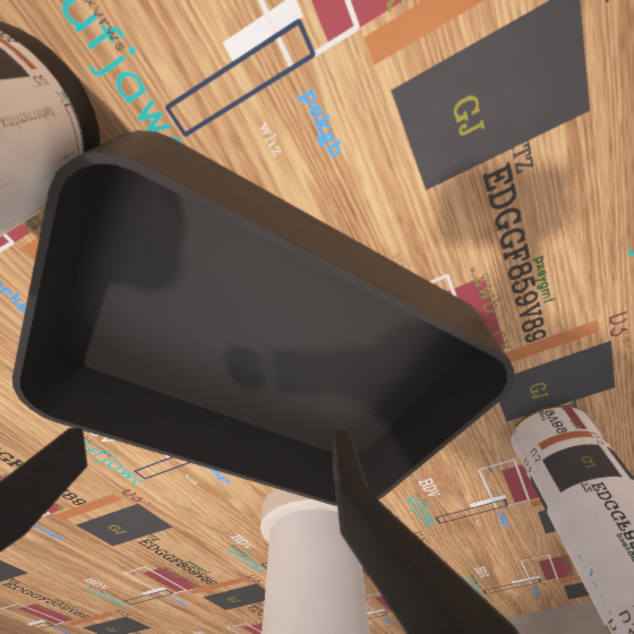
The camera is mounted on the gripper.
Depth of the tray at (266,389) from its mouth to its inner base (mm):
38
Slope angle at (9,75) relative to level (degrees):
90
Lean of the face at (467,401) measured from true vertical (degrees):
0
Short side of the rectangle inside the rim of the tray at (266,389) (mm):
143
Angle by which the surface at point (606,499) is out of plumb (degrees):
0
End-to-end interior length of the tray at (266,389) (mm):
211
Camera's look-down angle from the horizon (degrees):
55
